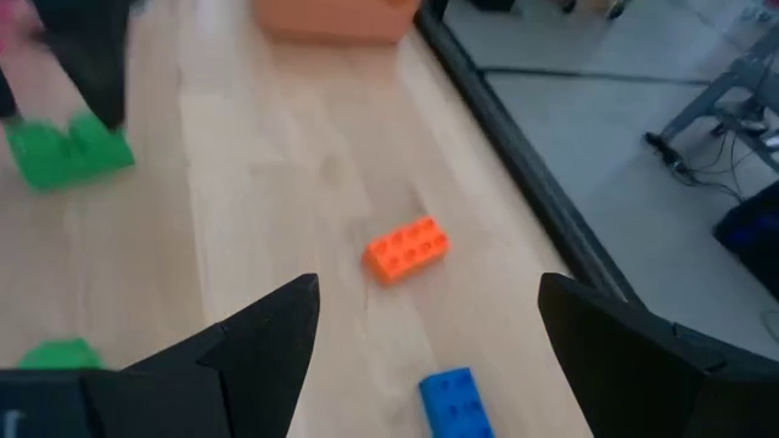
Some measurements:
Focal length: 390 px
[request] Sweeping your eyes across this photo in one direction, from which side, right or left, should you start so that the orange block located at (415, 245) is seen before the green block located at (57, 354)?
[reply] right
[request] If the green block located at (57, 354) and the orange block located at (415, 245) swapped places, would the green block located at (57, 354) end up farther right in the picture?
[reply] yes
